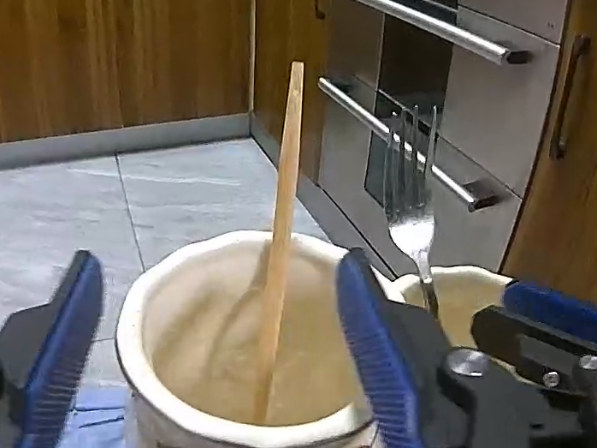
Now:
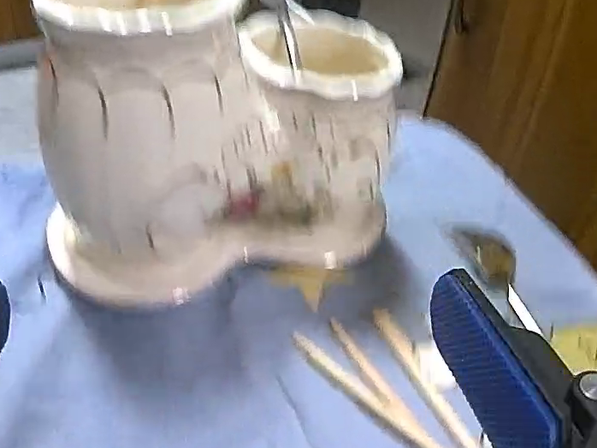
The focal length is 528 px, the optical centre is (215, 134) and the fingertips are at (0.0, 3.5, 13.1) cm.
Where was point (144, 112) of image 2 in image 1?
out of view
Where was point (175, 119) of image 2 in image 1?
out of view
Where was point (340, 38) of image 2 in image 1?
[474, 282]
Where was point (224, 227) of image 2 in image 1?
out of view
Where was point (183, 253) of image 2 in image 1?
out of view
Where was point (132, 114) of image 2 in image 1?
out of view
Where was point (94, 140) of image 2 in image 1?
out of view
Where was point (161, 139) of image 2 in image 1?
out of view
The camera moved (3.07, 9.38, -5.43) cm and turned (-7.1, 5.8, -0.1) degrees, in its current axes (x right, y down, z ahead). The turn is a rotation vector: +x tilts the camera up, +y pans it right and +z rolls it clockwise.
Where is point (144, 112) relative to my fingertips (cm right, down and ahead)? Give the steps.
Same point in image 1: out of view, so can't triangulate
Depth by eye ≈ 18.6 cm
Right of the camera = (x - centre x) · depth / focal length = (144 - 215) · 18.6 / 528 = -2.5 cm
Down from the camera = (y - centre y) · depth / focal length = (112 - 134) · 18.6 / 528 = -0.8 cm
Offset = (right, down, depth) - fingertips = (-2.5, -0.8, 18.6) - (0.0, 3.5, 13.1) = (-2.5, -4.3, 5.5) cm
Between the fingers? no
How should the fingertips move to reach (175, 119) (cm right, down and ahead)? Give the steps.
Same point in image 1: out of view, so can't triangulate
Depth by eye ≈ 19.0 cm
Right of the camera = (x - centre x) · depth / focal length = (175 - 215) · 19.0 / 528 = -1.4 cm
Down from the camera = (y - centre y) · depth / focal length = (119 - 134) · 19.0 / 528 = -0.5 cm
Offset = (right, down, depth) - fingertips = (-1.4, -0.5, 19.0) - (0.0, 3.5, 13.1) = (-1.4, -4.0, 5.9) cm
Between the fingers? no
